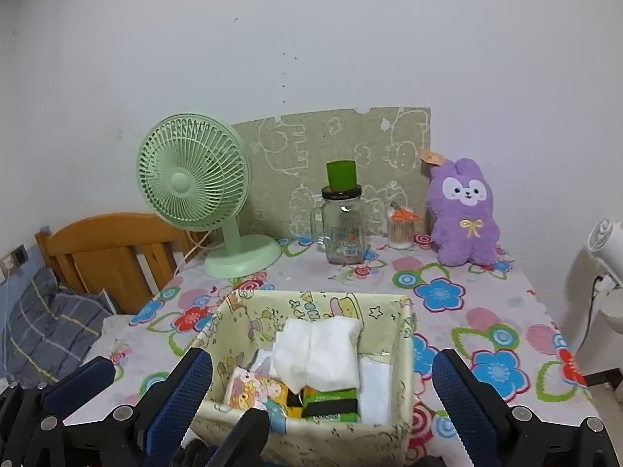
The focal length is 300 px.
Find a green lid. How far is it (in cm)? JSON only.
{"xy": [341, 171], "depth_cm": 47.6}
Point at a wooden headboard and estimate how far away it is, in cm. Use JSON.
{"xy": [91, 253], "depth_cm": 81.3}
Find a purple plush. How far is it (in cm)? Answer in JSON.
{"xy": [460, 199], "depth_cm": 48.3}
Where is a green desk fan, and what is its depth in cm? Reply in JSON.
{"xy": [195, 171], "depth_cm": 40.9}
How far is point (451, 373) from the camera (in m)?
0.094
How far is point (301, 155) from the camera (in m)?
0.599
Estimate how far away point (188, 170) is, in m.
0.407
